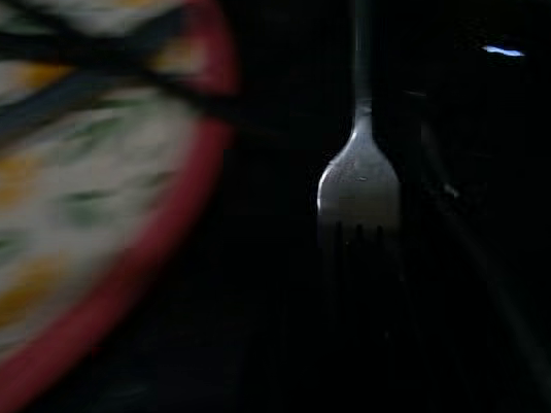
Give me the depth of pixel [468, 237]. Use a full sentence. -> From the viewpoint of this photo, pixel [468, 237] is 9.8 cm away.
What's the range from the camera to the plate at [74, 187]? Use a full sentence. -> Looking through the camera, the plate at [74, 187] is about 10.7 cm away.
Which of the two, pixel [137, 79] or pixel [137, 266], is further from the camera? Use a full sentence. -> As for pixel [137, 79] and pixel [137, 266], the farther away is pixel [137, 79].
distance from camera to pixel [82, 168]? Use a full sentence. -> Pixel [82, 168] sits 10.9 cm from the camera.
Could you estimate how far pixel [55, 105] is from the camera? Use a full sentence. -> Pixel [55, 105] has a depth from the camera of 11.6 cm.
